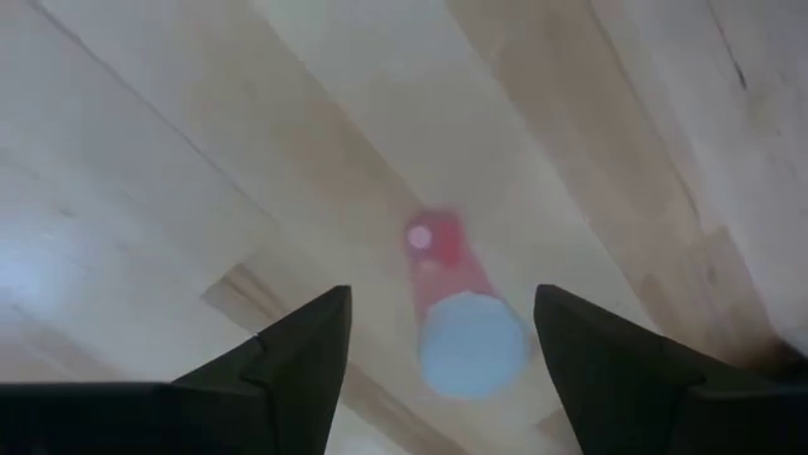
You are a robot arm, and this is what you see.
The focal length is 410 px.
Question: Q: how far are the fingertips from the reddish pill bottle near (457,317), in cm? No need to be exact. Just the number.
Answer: 1

